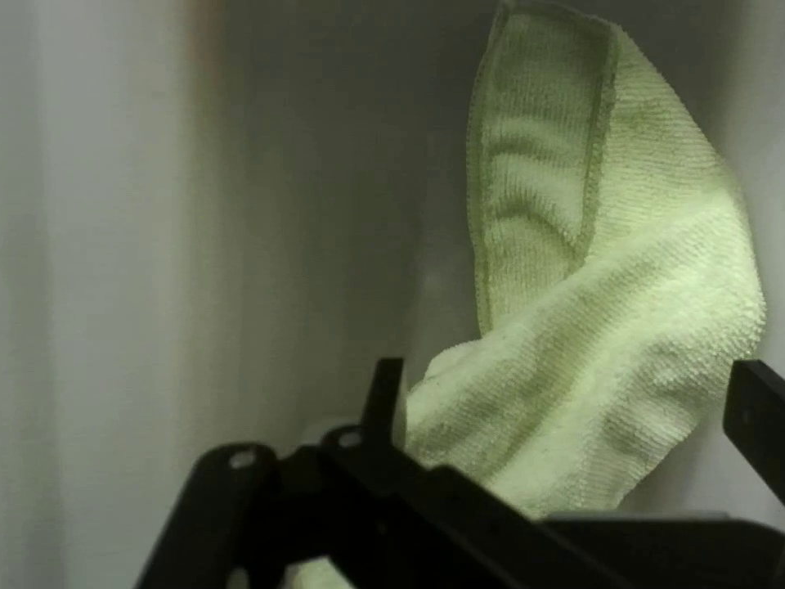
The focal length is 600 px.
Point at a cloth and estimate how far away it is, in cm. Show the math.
Pixel: (556, 403)
Edge pixels: (472, 245), (764, 309)
Size in the image = sqrt((764 - 472)^2 + (309 - 245)^2) = 299 px
Physical size ≈ 11.0 cm
Depth = focal length * physical size / size in the image = 600 * 11.0 / 299 = 22.1 cm
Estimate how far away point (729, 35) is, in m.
0.213
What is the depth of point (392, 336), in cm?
26.8
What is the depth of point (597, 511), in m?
0.226
